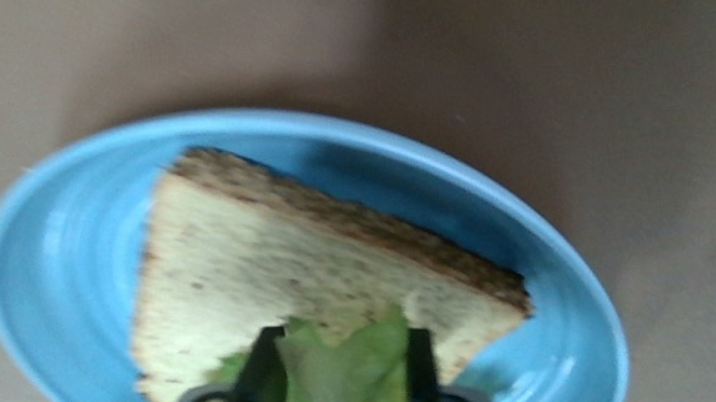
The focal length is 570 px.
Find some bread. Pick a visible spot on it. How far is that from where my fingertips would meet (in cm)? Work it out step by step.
Where the fingertips would meet: at (348, 362), depth ~ 16.4 cm
Bread: at (278, 269), depth ~ 15.4 cm
Forward = object depth - fingertip depth = 15.4 - 16.4 = -1.0 cm
Right of the fingertips ~ -1.8 cm
Down from the fingertips ~ -2.9 cm
Straight-line distance = sqrt(forward**2 + right**2 + down**2) = sqrt((-1.0)**2 + (-1.8)**2 + (-2.9)**2) = 3.6 cm
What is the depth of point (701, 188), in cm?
15.0
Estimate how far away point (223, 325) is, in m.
0.170
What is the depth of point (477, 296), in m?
0.151
